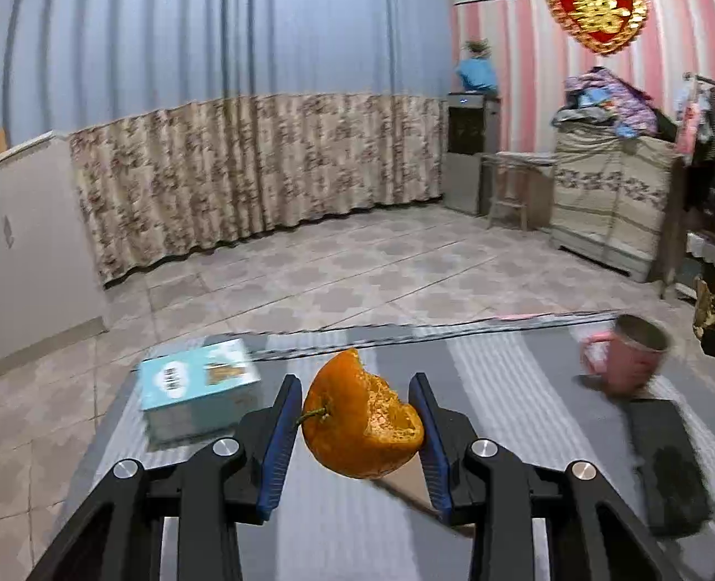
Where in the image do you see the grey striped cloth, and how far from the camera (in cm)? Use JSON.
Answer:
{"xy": [493, 391], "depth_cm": 31.2}

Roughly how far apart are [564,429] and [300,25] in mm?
2512

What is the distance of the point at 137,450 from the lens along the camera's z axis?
238 mm

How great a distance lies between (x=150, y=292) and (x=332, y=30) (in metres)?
2.093

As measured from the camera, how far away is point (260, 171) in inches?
81.98

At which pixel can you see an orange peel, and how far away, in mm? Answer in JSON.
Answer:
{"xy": [359, 418], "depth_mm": 94}

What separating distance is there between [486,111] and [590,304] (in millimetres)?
1760

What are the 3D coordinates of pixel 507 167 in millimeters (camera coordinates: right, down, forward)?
(1160, -961, 2359)

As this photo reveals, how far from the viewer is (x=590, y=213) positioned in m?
1.708

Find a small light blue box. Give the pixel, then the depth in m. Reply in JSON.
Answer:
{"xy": [199, 391], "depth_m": 0.258}

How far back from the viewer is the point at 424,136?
8.727 feet

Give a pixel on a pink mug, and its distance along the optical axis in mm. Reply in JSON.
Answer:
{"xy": [626, 355], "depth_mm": 259}

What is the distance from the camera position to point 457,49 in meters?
2.444

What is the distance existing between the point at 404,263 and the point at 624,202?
139.1 centimetres

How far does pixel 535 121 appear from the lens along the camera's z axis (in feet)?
7.274

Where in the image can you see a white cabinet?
(10, 246)

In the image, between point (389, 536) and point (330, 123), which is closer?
point (389, 536)

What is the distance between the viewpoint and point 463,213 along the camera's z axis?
2.735m

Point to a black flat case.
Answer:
[670,474]

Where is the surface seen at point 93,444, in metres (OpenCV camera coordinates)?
(-0.258, 0.148, 0.234)

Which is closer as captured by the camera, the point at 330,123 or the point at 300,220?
the point at 330,123

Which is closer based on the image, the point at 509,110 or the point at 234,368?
the point at 234,368

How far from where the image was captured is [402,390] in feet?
1.049
